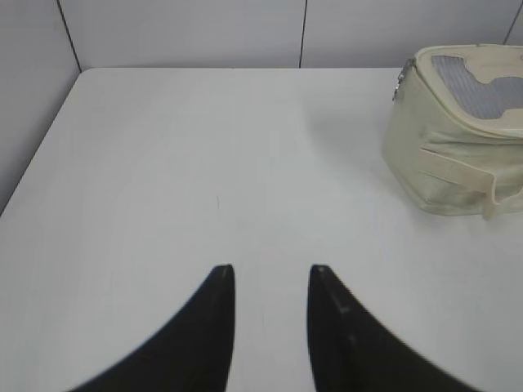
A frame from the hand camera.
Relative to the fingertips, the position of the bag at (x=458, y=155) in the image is higher.
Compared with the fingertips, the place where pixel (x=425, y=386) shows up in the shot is lower.
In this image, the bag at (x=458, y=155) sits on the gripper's right.
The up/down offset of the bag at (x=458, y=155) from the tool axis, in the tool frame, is 0.021 meters down.
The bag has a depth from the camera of 0.330 meters.
